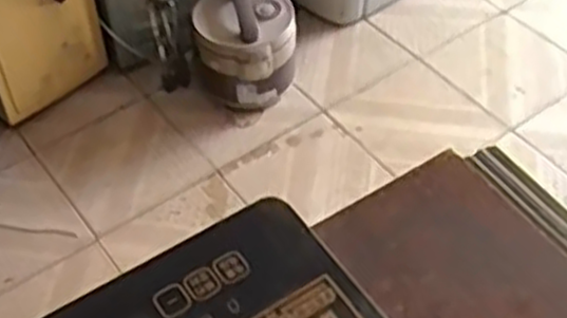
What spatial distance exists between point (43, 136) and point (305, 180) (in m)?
0.555

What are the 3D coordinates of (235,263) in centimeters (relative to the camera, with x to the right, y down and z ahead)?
(-3.5, 7.6, 60.4)

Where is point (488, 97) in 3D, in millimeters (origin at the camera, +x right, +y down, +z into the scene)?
(470, -141, 1923)

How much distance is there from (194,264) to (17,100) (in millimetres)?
1195

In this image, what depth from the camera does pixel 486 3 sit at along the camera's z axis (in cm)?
208.1

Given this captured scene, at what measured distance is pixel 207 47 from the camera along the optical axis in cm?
170.9

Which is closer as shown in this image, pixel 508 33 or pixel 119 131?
pixel 119 131

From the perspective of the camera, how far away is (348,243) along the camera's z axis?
0.702m

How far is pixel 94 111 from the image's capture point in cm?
176.2

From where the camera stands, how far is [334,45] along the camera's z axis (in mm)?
1923

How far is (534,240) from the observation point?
711 mm

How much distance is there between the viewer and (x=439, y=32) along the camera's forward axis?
200.3 cm

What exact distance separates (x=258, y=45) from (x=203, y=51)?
120 millimetres

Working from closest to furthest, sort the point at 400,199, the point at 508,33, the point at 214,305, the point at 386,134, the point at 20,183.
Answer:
the point at 214,305 < the point at 400,199 < the point at 20,183 < the point at 386,134 < the point at 508,33

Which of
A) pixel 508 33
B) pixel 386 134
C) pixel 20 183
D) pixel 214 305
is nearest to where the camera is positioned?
pixel 214 305

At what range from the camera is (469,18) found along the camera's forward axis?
6.703 ft

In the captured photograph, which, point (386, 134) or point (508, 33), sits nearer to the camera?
point (386, 134)

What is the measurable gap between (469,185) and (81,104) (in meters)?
1.187

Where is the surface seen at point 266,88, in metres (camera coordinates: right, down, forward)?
(-0.036, -0.152, 1.769)

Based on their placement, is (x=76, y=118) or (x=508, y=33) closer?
(x=76, y=118)

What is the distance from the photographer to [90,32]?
5.619 ft

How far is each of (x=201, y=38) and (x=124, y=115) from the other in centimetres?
24.4

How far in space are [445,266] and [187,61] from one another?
3.939ft
